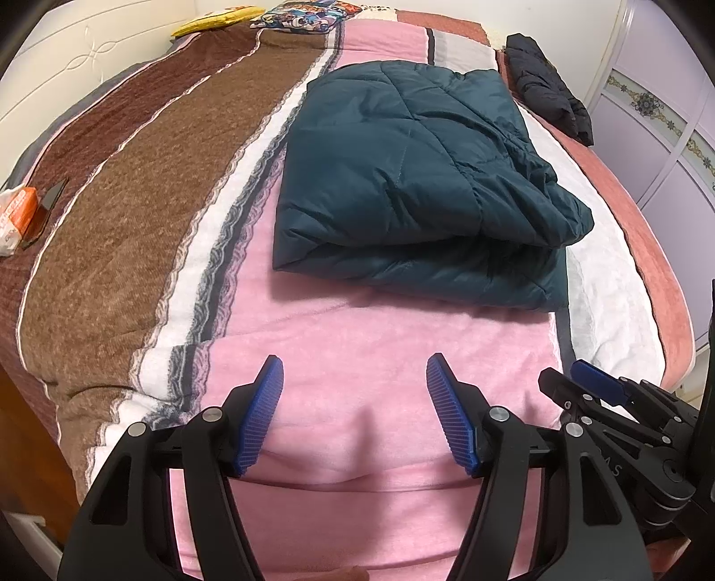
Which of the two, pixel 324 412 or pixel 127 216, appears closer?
pixel 324 412

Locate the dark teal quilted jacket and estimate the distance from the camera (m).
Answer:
(402,179), 0.152 m

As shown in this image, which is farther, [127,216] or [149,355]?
[127,216]

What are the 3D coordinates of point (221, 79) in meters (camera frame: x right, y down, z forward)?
(-0.322, -0.525, 0.466)

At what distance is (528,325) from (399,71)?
0.958ft

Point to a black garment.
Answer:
[550, 90]

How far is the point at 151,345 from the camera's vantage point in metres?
0.180

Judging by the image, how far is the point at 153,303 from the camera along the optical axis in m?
0.197

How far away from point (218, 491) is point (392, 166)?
171mm

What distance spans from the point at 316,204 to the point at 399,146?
6.6 centimetres

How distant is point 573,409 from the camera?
4.36 inches

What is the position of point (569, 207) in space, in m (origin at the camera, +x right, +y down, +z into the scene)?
(0.163, -0.066, 0.155)

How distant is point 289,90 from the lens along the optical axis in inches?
16.72

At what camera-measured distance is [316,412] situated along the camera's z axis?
0.595 feet

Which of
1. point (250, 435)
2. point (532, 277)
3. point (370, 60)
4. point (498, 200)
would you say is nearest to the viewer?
point (250, 435)

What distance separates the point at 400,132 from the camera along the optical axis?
164 mm

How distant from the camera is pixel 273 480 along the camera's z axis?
6.51 inches

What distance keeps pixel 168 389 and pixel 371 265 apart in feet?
0.581

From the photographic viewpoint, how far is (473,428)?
6.9 cm
